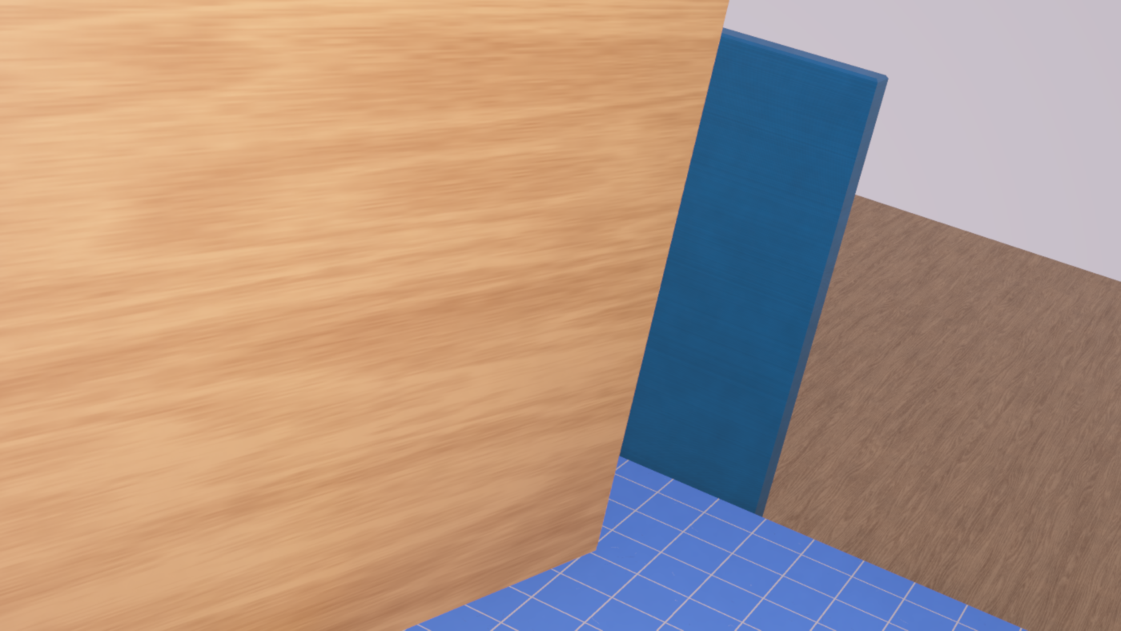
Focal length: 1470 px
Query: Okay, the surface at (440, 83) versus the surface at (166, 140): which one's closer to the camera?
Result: the surface at (166, 140)
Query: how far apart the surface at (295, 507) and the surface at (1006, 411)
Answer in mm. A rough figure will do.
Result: ~3175 mm
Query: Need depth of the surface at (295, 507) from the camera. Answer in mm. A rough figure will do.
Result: ~835 mm
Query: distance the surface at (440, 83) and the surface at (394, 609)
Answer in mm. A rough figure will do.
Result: ~353 mm
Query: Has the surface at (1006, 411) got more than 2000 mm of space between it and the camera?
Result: yes
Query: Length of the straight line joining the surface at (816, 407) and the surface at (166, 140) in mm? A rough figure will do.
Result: ~2963 mm
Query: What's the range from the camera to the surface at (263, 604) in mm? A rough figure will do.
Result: ~847 mm
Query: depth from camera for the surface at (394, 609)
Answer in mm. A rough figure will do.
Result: ~944 mm
